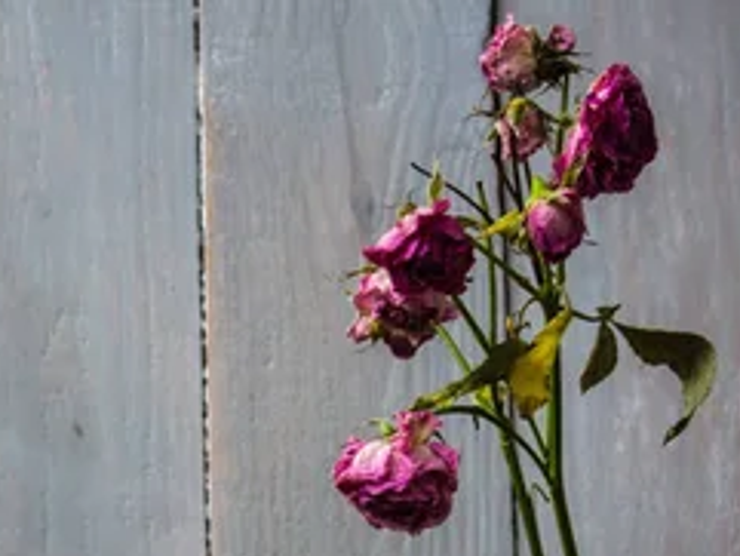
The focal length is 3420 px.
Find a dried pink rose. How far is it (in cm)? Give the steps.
Position in the image: (609, 136)
Endpoints: (588, 198), (630, 72)
Span in the image = sqrt((630 - 588)^2 + (198 - 72)^2) = 133 px
Real span ≈ 3.9 cm
Depth = focal length * real span / span in the image = 3420 * 3.9 / 133 = 100.3 cm
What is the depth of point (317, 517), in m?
1.163
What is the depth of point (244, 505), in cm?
116.3
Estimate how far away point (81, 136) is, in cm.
118.0
